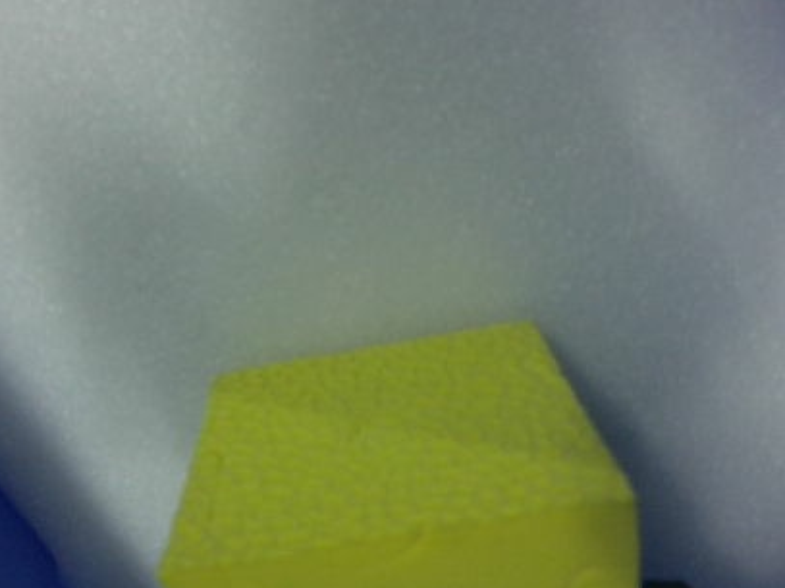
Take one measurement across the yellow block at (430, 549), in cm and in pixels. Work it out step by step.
Actual size ≈ 5.8 cm
Edge pixels: (164, 560), (638, 542)
Apparent size = √((638 − 164)² + (560 − 542)²) = 474 px
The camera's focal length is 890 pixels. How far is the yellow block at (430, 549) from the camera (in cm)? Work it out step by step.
Depth = focal length × actual size / apparent size = 890 × 5.8 / 474 = 10.9 cm
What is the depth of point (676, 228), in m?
0.158
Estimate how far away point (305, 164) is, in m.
0.151
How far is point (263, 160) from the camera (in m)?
0.150
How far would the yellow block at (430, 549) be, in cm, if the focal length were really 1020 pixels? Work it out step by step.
Depth = focal length × actual size / apparent size = 1020 × 5.8 / 474 = 12.5 cm
